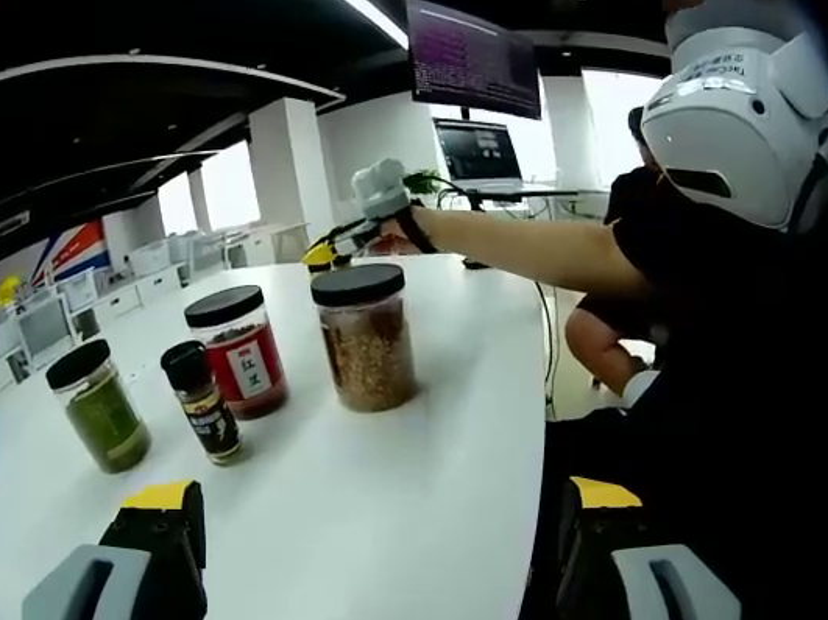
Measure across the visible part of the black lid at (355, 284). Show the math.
Real span ≈ 7.7 cm
Opposite edges: (311, 291), (402, 278)
Span in pixels = √((402 − 311)² + (291 − 278)²) = 92 px
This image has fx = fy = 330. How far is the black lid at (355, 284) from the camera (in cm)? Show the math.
Distance = focal length × real span ÷ span in pixels = 330 × 7.7 ÷ 92 = 27.6 cm
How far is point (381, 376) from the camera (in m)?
0.292
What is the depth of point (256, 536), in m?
0.185
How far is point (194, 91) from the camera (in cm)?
256.7
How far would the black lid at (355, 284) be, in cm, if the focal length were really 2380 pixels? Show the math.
Distance = focal length × real span ÷ span in pixels = 2380 × 7.7 ÷ 92 = 199.2 cm
